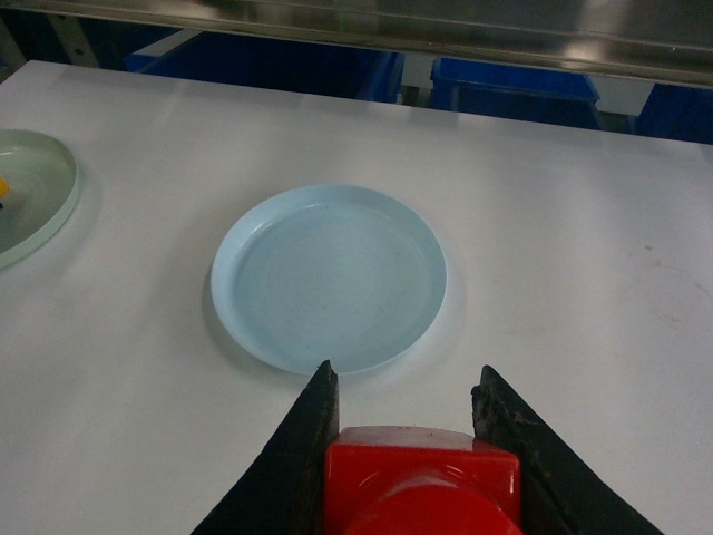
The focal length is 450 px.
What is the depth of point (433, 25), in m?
0.417
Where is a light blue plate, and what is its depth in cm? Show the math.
Pixel: (329, 278)
Endpoints: (210, 286), (447, 272)
Span in the image = sqrt((447 - 210)^2 + (286 - 272)^2) = 237 px
Actual span ≈ 18.3 cm
Distance = focal length * actual span / span in the image = 450 * 18.3 / 237 = 34.7 cm
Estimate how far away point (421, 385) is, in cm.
31.7
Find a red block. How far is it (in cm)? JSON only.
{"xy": [422, 480], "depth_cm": 7.0}
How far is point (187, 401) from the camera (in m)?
0.305
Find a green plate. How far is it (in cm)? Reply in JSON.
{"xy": [33, 190], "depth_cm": 41.4}
